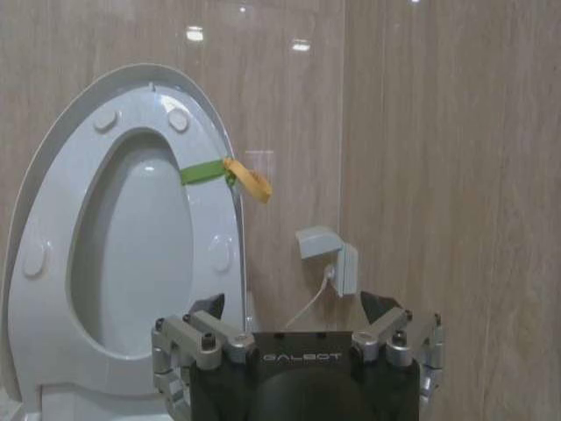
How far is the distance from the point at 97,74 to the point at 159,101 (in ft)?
1.210

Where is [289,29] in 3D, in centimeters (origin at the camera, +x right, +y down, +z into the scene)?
(1.6, -40.3, 81.3)

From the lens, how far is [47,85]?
745 mm

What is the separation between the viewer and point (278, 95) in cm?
81.4

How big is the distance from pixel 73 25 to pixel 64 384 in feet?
2.294

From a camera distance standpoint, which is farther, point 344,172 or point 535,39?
point 344,172

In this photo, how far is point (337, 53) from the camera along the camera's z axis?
32.48 inches

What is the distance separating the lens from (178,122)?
1.723 feet

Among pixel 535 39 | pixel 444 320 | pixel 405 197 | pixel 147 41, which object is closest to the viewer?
pixel 535 39

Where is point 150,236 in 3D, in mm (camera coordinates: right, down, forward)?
(-253, 28, 534)

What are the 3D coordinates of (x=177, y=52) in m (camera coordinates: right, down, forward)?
(-0.297, -0.343, 0.786)

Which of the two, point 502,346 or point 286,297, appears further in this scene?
point 286,297

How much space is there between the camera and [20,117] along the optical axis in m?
0.736

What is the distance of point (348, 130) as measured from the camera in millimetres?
822

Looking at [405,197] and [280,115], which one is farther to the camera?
[280,115]

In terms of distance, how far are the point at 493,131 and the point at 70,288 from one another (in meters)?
0.653

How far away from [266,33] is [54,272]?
663mm

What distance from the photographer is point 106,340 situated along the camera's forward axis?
1.632 feet

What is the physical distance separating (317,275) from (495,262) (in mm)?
520

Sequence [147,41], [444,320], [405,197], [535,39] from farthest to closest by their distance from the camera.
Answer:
[147,41] > [405,197] > [444,320] > [535,39]

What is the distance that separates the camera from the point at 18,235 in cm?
46.7

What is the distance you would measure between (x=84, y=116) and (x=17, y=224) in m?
0.182

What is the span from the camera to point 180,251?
21.02 inches
